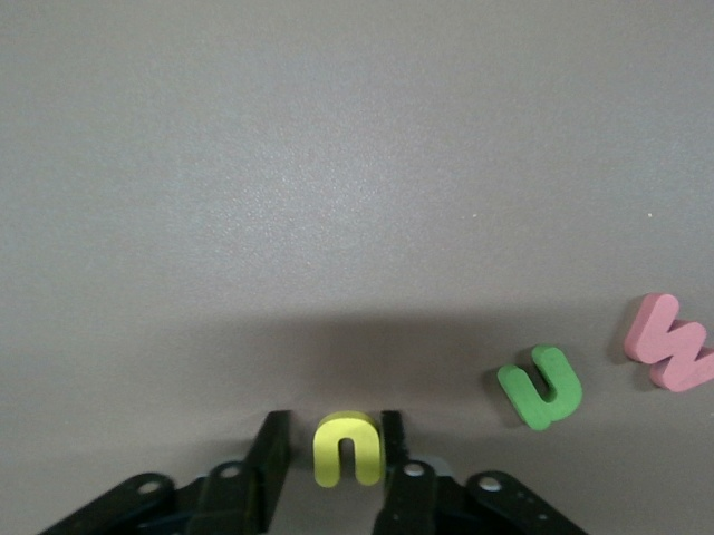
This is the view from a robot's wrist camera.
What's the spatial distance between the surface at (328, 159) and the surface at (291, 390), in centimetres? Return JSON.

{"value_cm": 8.5}

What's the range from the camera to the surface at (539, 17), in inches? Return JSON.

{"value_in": 6.1}

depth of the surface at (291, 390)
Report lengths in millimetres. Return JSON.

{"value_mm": 157}

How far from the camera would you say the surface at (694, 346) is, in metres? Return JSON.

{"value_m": 0.150}

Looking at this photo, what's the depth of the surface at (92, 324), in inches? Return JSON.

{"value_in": 6.1}

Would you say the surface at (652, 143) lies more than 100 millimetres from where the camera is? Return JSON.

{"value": true}

